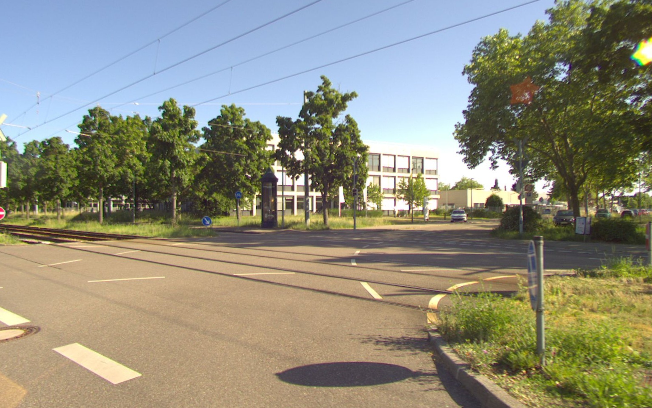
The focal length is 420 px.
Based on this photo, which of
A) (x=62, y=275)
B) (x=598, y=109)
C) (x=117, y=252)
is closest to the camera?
(x=62, y=275)

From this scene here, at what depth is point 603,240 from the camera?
72.1 ft

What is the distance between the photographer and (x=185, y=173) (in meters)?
25.8

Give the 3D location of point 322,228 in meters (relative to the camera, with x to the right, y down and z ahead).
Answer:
(-0.34, 1.99, 35.13)

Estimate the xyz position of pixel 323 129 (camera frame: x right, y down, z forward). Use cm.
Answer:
(-25, -570, 3319)

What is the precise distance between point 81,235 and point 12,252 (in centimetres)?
1388

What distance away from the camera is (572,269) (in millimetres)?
10970

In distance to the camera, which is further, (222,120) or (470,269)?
(222,120)

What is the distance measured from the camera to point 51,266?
1116 centimetres

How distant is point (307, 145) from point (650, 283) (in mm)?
25933

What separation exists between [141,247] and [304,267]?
993 centimetres

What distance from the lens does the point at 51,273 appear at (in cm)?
994

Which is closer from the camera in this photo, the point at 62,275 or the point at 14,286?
the point at 14,286

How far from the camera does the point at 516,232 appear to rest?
2685 cm

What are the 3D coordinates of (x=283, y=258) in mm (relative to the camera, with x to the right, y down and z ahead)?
(-1344, 1659, 13406)

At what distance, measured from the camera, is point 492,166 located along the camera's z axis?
3236 cm

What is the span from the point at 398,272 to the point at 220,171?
1391 inches

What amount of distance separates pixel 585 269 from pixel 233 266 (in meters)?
9.07

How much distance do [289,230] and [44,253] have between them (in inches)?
868

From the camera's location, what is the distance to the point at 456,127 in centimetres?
3263

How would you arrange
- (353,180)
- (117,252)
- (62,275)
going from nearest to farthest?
(62,275) → (117,252) → (353,180)

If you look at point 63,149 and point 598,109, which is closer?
point 598,109

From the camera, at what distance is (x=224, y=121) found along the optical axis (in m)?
41.3
